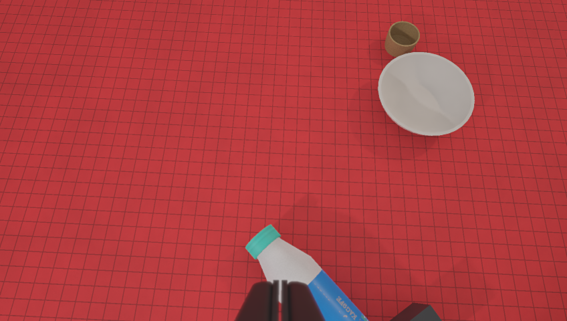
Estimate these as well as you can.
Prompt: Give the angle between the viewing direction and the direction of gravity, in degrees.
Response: about 20°

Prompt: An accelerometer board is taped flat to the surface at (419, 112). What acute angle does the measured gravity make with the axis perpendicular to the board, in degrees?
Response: about 0°

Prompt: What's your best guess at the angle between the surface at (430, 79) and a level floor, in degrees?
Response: about 42°

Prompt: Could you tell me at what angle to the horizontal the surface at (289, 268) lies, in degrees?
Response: about 18°

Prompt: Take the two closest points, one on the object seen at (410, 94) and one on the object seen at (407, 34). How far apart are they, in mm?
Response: about 15 millimeters

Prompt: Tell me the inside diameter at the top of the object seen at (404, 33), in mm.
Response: about 31 millimeters

